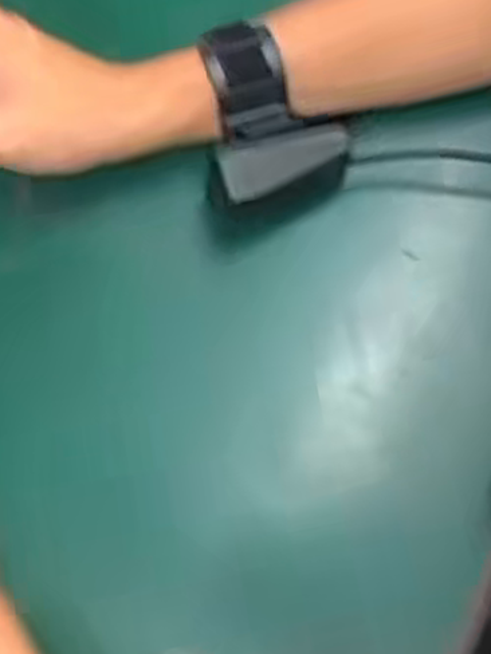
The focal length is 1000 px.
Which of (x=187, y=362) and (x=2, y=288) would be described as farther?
(x=187, y=362)

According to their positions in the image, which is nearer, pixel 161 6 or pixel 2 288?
pixel 2 288

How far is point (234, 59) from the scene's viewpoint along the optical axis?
0.466m

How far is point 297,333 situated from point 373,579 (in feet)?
0.502

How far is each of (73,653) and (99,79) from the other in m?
0.331

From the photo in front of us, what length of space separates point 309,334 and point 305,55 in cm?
19.6

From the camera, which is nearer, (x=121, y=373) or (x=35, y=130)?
(x=35, y=130)

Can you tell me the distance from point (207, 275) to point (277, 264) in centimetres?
4.3

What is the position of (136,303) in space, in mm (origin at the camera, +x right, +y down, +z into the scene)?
(-64, -14, 587)

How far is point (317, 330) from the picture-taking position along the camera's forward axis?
61.8cm

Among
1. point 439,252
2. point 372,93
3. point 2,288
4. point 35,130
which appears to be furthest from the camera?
point 439,252

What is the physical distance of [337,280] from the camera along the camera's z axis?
60.9 centimetres

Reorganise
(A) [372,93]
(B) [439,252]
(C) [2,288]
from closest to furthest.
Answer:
1. (A) [372,93]
2. (C) [2,288]
3. (B) [439,252]

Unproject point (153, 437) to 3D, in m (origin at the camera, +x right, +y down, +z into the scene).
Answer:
(-0.056, 0.065, 0.614)

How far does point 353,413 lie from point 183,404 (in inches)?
4.16

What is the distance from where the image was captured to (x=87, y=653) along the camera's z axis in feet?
1.964

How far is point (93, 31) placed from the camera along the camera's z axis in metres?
0.632

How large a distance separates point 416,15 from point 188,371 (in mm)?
253

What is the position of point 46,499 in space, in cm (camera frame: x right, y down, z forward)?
(-11.7, 9.9, 59.7)

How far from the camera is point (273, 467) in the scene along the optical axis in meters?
0.631

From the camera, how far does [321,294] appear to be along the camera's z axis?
611 millimetres

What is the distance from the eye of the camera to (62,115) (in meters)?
0.448

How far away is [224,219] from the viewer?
0.471 metres
